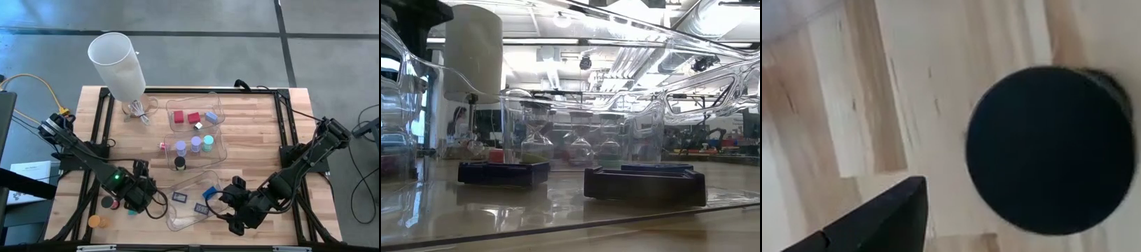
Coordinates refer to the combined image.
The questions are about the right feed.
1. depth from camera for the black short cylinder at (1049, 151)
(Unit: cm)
The black short cylinder at (1049, 151) has a depth from the camera of 11cm.
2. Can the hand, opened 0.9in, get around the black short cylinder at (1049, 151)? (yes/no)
No.
